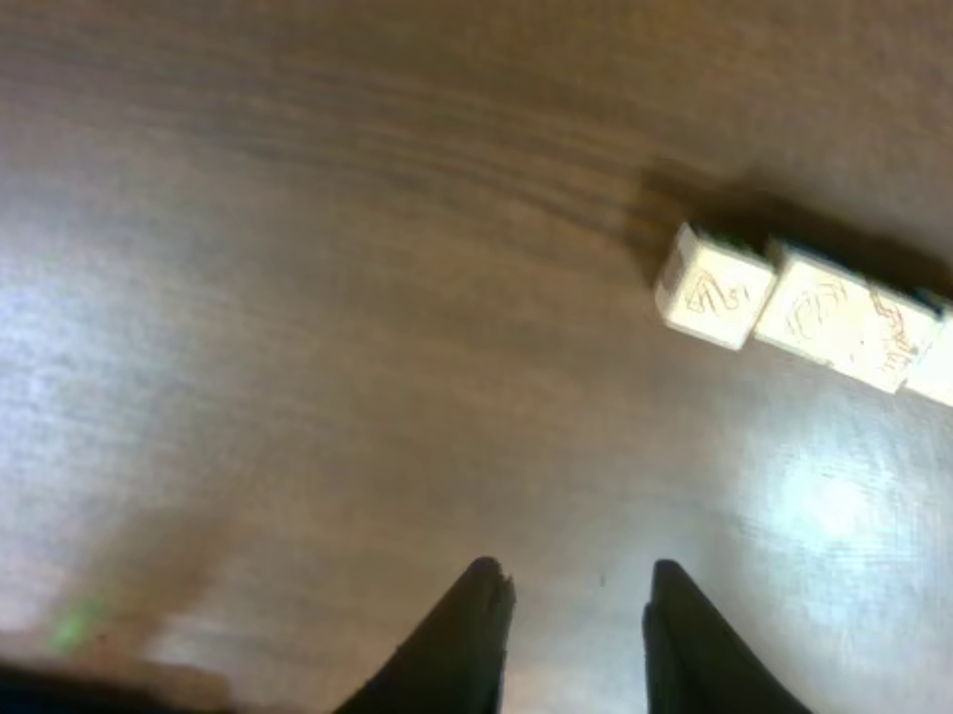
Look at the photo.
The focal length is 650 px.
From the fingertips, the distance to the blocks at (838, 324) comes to 16 cm.
